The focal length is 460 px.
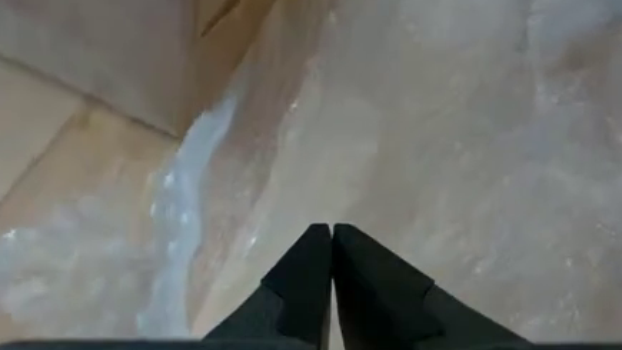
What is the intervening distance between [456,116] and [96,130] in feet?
0.619

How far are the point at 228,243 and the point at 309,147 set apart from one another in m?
0.064

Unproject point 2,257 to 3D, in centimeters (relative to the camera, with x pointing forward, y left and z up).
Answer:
(17.4, 12.0, -3.2)

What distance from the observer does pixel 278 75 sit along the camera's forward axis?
0.244 metres

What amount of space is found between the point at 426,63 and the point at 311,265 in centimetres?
22.0

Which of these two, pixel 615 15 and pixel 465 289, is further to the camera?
pixel 615 15

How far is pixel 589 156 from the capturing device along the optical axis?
10.86 inches

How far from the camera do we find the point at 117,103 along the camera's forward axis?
208 millimetres

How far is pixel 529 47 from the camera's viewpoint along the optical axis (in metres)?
0.303

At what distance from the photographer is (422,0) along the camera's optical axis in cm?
29.6

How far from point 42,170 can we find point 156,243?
0.059 meters

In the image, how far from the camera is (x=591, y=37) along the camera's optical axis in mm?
324

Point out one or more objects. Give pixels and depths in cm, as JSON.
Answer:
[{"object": "bubble wrap", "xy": [361, 205], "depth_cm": 22.3}]

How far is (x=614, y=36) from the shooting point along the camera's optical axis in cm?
33.1

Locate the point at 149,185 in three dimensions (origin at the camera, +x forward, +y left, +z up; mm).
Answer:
(201, 71, -4)

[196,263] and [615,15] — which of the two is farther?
[615,15]

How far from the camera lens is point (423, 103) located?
10.24 inches
